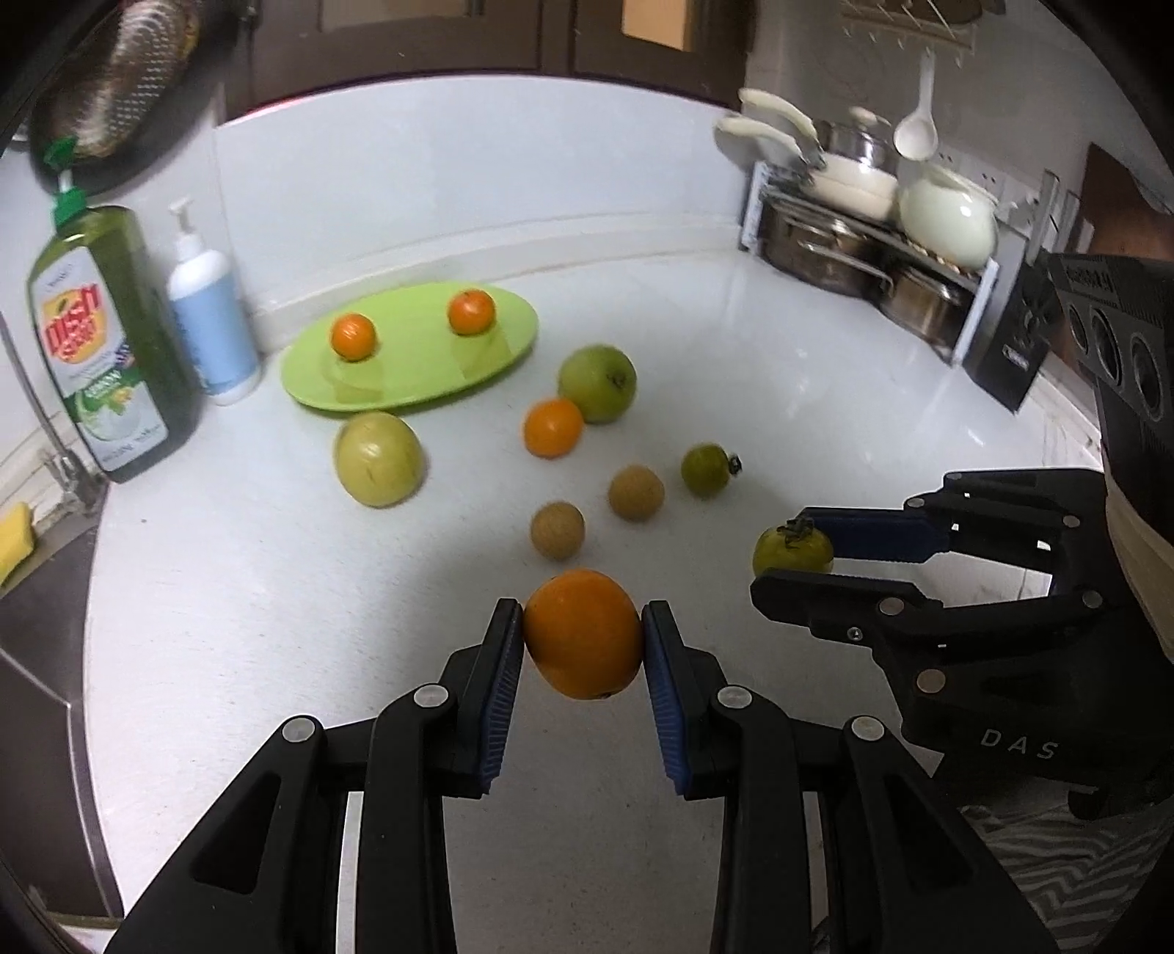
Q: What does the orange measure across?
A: 0.030 m.
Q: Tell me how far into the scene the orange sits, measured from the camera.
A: 0.107 m.
